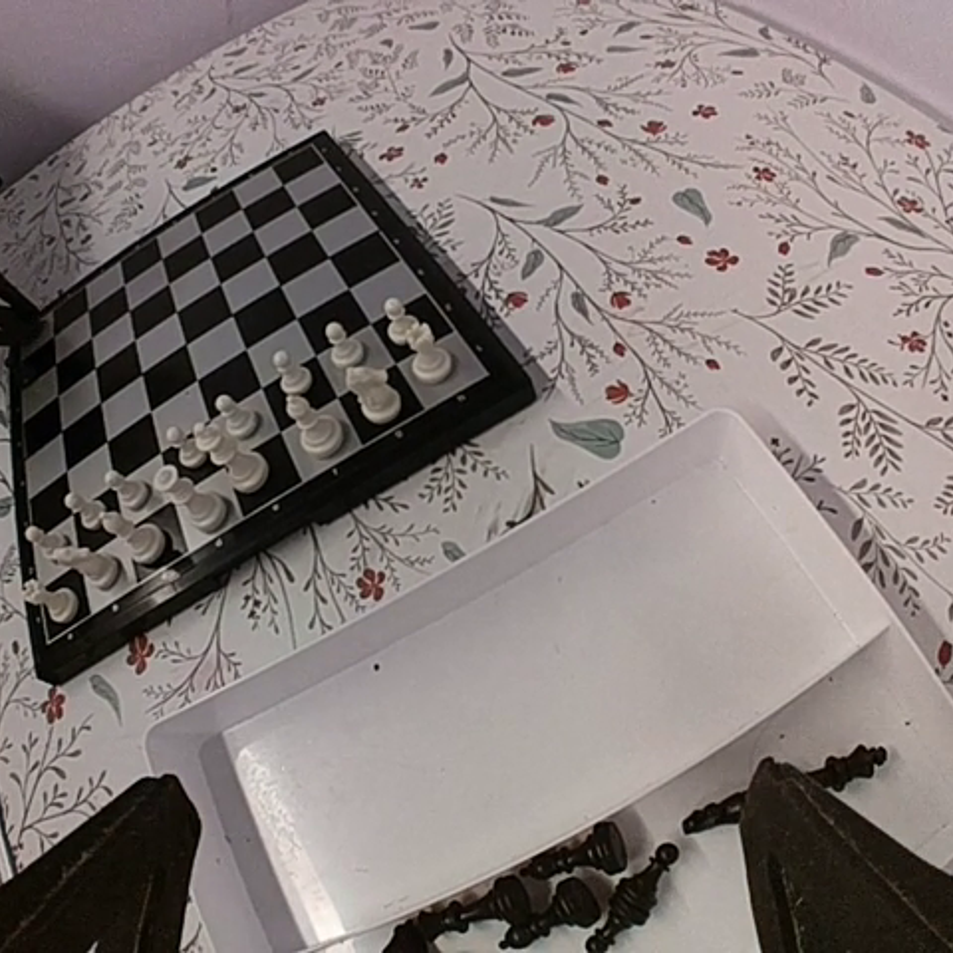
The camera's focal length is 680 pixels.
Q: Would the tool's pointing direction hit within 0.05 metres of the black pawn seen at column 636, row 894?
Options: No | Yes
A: No
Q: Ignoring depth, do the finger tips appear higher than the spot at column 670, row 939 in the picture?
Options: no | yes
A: yes
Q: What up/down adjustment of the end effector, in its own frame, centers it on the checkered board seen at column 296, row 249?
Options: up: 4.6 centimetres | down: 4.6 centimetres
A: up: 4.6 centimetres
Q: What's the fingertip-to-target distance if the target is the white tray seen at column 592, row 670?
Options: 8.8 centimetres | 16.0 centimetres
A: 16.0 centimetres
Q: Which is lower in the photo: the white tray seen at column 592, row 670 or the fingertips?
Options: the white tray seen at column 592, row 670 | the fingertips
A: the fingertips
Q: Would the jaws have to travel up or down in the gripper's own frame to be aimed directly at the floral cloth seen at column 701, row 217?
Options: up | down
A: up
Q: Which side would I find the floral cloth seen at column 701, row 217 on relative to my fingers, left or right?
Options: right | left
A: right
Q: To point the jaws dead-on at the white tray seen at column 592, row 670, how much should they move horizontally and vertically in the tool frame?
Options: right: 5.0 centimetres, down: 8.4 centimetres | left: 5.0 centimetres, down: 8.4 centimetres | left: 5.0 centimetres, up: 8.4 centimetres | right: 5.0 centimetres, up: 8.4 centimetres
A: right: 5.0 centimetres, down: 8.4 centimetres
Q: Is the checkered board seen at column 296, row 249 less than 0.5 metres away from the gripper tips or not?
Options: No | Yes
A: Yes
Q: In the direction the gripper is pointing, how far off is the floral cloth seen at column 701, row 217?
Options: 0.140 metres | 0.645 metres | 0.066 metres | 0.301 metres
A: 0.301 metres
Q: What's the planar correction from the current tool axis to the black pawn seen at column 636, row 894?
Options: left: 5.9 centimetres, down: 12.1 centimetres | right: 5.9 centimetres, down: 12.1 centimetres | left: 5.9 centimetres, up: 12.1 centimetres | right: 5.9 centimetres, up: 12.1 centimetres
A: right: 5.9 centimetres, down: 12.1 centimetres
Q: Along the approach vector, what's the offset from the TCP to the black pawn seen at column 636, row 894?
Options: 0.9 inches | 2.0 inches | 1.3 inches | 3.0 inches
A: 2.0 inches
